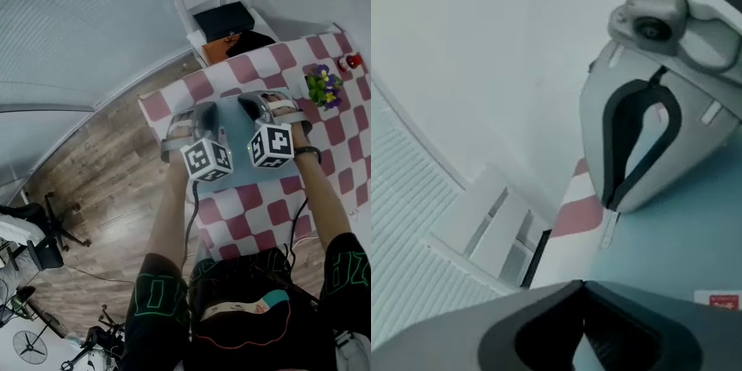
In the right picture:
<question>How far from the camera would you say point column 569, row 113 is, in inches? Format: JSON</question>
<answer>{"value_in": 23.9}</answer>
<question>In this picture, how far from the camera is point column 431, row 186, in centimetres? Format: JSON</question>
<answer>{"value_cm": 53.2}</answer>
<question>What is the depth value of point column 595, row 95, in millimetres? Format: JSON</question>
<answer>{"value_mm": 112}</answer>
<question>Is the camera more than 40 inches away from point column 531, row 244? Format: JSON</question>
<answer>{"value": false}</answer>
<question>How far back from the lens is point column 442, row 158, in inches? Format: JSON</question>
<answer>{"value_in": 22.7}</answer>
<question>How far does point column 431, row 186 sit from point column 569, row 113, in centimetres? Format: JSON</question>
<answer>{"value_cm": 50.1}</answer>
